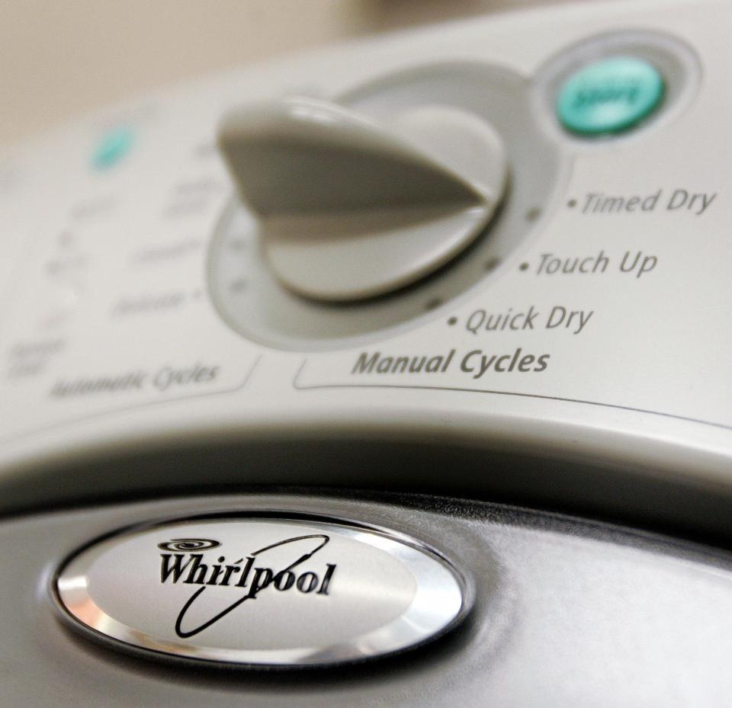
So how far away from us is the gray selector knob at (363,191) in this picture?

Looks like 23.9 centimeters.

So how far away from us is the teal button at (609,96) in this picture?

Looks like 23.3 centimeters.

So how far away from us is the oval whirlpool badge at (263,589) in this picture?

Looks like 20.0 centimeters.

